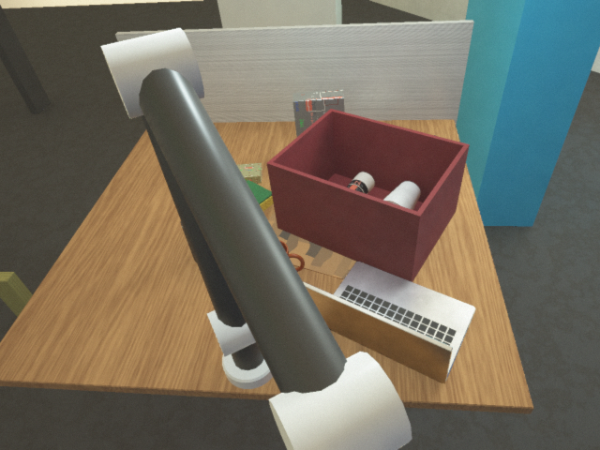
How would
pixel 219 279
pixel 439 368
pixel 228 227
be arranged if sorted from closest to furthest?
pixel 228 227 → pixel 219 279 → pixel 439 368

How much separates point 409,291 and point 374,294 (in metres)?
0.081

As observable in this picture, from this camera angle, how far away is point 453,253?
3.639ft

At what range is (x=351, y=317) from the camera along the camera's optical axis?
2.731 feet

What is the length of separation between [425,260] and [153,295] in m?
0.677

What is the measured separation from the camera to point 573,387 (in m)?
1.508

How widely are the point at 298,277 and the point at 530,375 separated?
58.35 inches

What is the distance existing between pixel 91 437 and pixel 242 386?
3.235 feet

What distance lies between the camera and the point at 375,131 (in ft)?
3.926

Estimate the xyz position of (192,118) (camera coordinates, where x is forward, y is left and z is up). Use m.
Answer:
(0.486, 0.117, 0.116)

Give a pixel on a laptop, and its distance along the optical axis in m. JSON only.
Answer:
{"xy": [401, 308], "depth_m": 0.983}

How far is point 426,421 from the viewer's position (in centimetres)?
147.6

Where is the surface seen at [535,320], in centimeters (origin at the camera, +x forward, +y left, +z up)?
(171.6, -93.7, -37.8)

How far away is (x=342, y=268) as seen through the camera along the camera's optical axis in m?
1.103

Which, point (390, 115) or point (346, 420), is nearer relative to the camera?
point (346, 420)

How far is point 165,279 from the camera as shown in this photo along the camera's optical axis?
3.719 feet

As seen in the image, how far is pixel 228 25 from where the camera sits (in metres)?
2.174

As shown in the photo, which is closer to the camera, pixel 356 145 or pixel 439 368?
pixel 439 368
